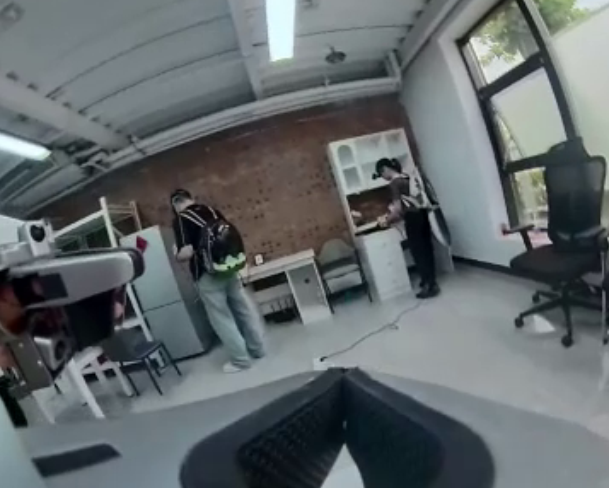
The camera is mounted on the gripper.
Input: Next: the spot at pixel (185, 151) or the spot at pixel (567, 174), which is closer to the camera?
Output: The spot at pixel (567, 174).
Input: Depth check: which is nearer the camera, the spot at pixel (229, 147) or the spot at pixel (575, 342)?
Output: The spot at pixel (575, 342).
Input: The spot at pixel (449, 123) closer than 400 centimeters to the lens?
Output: Yes.
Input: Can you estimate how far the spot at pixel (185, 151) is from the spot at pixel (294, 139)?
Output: 142 centimeters.
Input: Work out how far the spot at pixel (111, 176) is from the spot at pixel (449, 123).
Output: 432 centimeters.
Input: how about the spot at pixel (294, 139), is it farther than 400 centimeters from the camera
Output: No.
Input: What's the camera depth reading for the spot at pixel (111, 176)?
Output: 315 centimeters.
